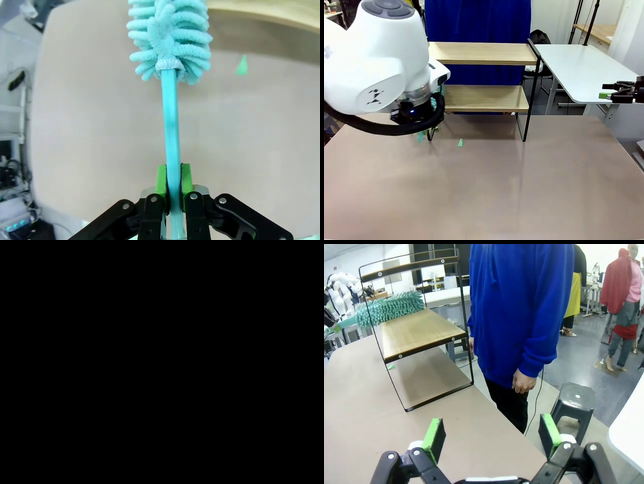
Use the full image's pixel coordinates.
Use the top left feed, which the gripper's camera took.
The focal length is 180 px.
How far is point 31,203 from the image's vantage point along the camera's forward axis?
146.6 centimetres

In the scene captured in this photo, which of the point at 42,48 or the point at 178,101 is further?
the point at 42,48

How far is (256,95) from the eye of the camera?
315 millimetres

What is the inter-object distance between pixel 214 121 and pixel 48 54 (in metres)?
0.462

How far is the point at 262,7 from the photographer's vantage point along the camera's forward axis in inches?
6.43

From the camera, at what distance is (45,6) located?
1075 millimetres

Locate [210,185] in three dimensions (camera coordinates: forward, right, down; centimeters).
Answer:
(32.9, 9.5, 12.2)

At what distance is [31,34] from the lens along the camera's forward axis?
1.518 meters

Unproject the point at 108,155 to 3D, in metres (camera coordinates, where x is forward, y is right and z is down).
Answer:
(0.371, -0.113, 0.068)

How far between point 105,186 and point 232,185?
269 mm

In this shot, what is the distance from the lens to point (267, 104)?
1.018ft

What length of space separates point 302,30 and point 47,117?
2.194 ft

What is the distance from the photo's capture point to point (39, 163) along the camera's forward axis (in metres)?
0.416

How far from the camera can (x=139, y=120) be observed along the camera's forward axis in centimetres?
35.8

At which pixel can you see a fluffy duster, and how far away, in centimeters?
[170,40], 12.9 centimeters

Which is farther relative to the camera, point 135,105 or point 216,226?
point 135,105

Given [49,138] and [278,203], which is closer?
[278,203]

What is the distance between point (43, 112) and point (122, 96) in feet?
0.788
